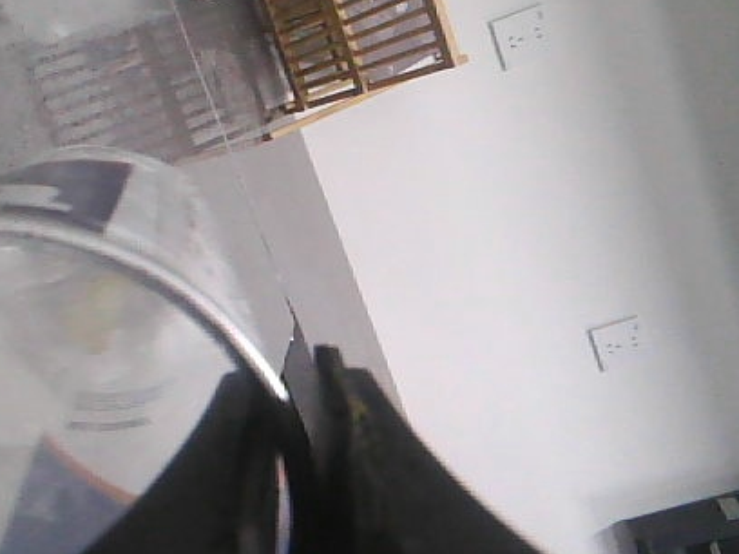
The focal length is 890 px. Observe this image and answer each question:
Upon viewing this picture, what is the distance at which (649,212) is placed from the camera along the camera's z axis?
1.54 m

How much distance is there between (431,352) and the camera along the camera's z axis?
1.64 meters

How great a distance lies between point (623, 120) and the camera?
1.49 m

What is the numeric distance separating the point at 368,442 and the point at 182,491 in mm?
22

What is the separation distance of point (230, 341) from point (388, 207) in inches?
56.73

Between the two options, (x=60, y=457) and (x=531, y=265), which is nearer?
(x=60, y=457)

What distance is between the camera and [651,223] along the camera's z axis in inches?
60.85

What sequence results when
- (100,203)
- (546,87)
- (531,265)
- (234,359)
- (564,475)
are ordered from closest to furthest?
(234,359) < (100,203) < (546,87) < (531,265) < (564,475)

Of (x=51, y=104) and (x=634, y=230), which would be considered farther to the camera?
(x=634, y=230)

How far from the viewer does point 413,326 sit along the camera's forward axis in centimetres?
162.4

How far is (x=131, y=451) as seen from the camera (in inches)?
6.95

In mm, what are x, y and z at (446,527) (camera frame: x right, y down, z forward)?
(7, 23, 84)

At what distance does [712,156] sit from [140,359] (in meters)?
1.47

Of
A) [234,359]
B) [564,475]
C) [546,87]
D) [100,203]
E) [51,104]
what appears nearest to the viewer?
[234,359]

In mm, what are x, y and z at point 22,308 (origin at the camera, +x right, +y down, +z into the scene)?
(-69, 6, 173)

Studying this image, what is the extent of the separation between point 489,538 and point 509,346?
1.57m

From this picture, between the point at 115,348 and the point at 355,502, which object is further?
the point at 115,348

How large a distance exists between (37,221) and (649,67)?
1442 millimetres

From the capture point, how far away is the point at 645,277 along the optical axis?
157.9 cm

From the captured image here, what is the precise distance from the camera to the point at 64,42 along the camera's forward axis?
1.757ft

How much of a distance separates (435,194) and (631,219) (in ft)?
1.08

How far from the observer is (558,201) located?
1.54 m

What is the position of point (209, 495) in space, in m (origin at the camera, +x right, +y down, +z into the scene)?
(-0.016, 0.022, 0.089)
